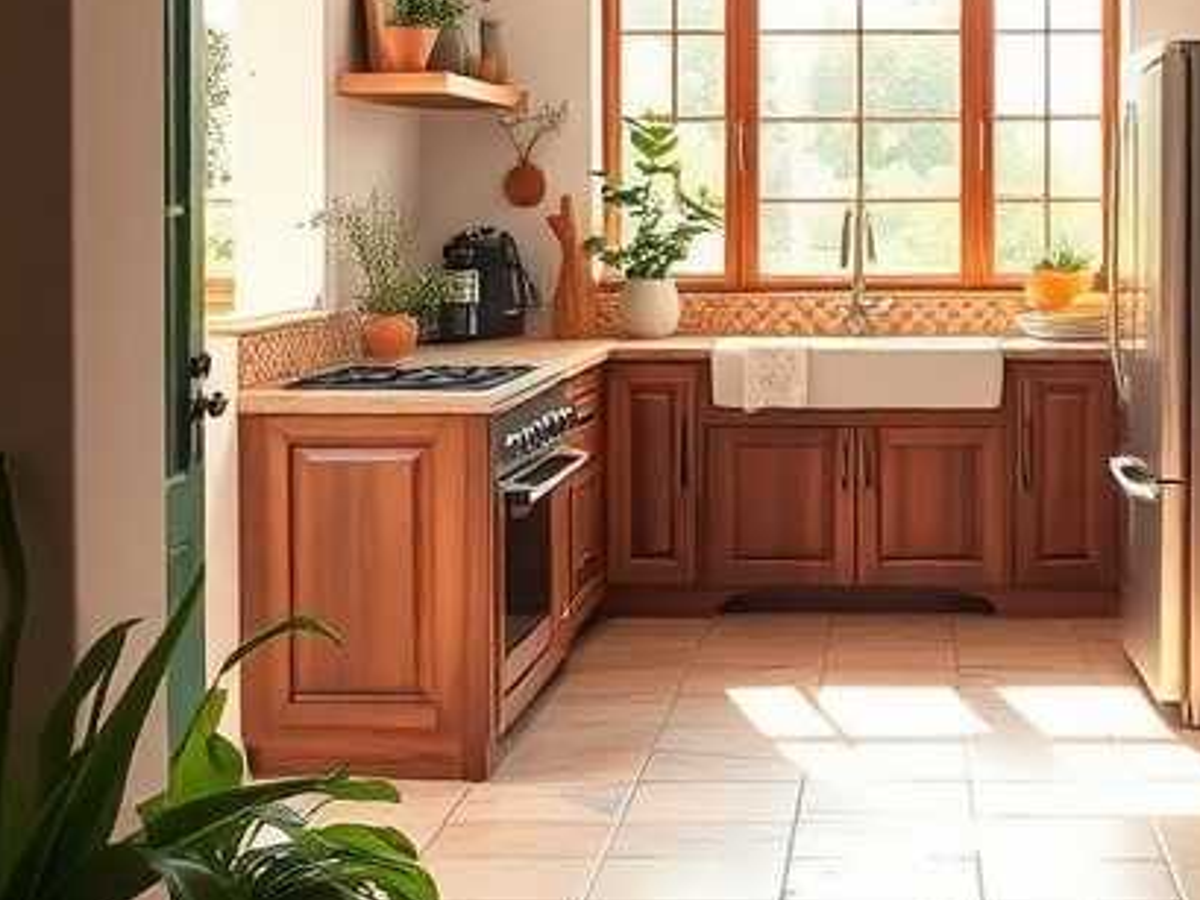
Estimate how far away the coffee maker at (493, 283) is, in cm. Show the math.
Edge pixels: (486, 225), (486, 341)
True size ~ 34.3 cm
Apparent size = 341 - 225 = 116 px
Focal length ~ 2360 px
Depth = focal length * true size / apparent size = 2360 * 34.3 / 116 = 697.8 cm
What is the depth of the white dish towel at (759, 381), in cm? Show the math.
Edge pixels: (710, 375), (809, 375)
True size ~ 28.2 cm
Apparent size = 809 - 710 = 99 px
Depth = focal length * true size / apparent size = 2360 * 28.2 / 99 = 672.2 cm
